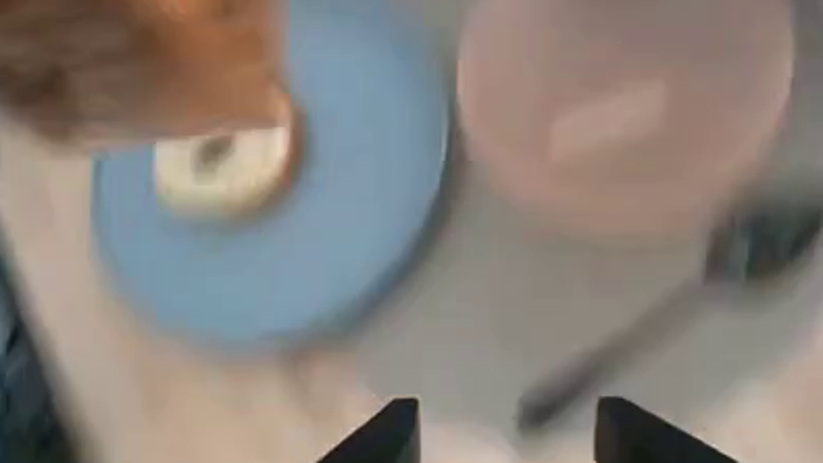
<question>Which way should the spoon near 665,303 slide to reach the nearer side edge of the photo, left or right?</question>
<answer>right</answer>
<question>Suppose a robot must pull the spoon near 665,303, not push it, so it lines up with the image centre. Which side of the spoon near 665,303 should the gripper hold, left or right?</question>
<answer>left</answer>
